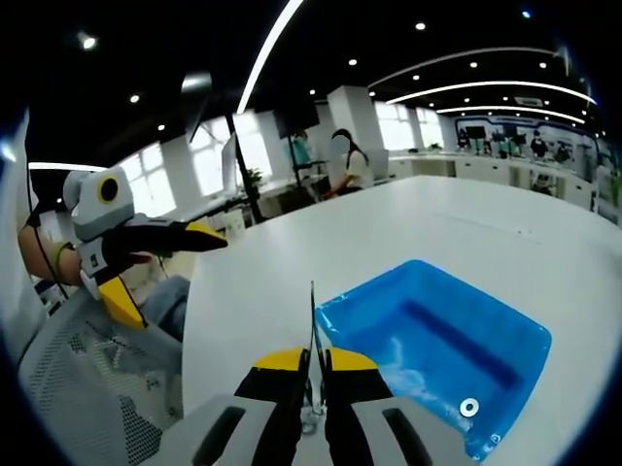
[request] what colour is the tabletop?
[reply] the tabletop is white.
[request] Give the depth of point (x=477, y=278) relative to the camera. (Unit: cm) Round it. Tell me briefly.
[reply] I'd estimate 21 centimeters.
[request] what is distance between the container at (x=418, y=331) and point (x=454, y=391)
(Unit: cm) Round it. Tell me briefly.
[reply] roughly 8 centimeters
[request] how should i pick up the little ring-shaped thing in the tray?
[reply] pinch it gently by its outer edge, or hook it through the hole, and lift it straight up so it clears the tray's side.
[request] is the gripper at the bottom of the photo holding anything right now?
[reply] it looks like there's a thin, upright metallic piece between its yellow-tipped fingers.
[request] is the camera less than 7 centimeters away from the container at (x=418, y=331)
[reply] No.
